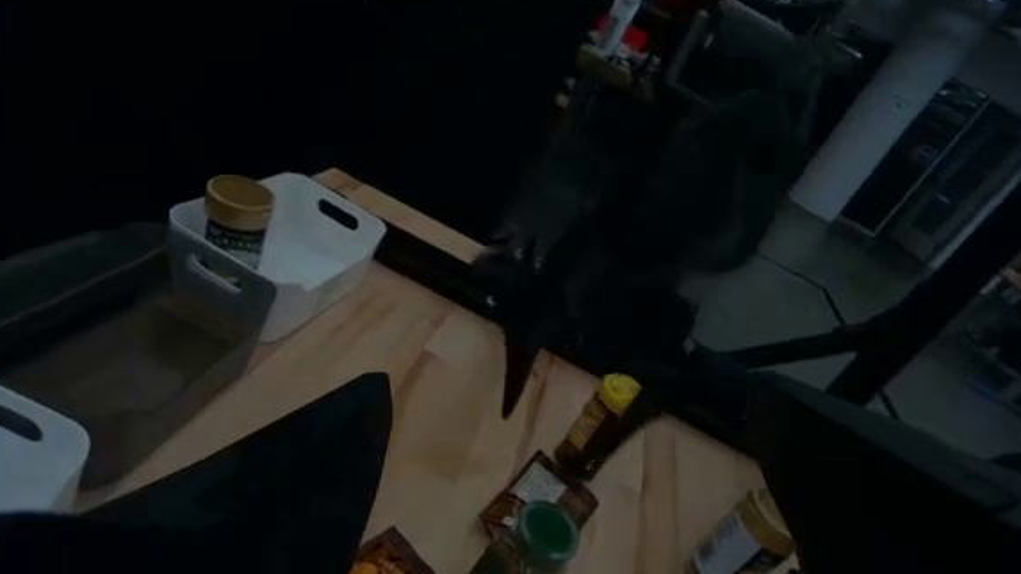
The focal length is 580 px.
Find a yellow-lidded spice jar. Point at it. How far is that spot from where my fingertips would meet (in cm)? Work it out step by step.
Where the fingertips would meet: at (575, 402), depth ~ 11.0 cm
Yellow-lidded spice jar: at (592, 441), depth ~ 55.7 cm
Ahead = object depth - fingertip depth = 55.7 - 11.0 = 44.7 cm
Right of the fingertips ~ 5.8 cm
Down from the fingertips ~ 11.6 cm
Straight-line distance = sqrt(ahead**2 + right**2 + down**2) = sqrt(44.7**2 + 5.8**2 + 11.6**2) = 46.5 cm
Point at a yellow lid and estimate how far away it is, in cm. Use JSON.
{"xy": [619, 387], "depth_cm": 54.5}
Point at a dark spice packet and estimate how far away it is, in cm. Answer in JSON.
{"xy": [544, 483], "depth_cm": 54.9}
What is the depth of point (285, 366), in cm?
54.3
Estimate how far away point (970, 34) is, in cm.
450.4
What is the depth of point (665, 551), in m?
0.556
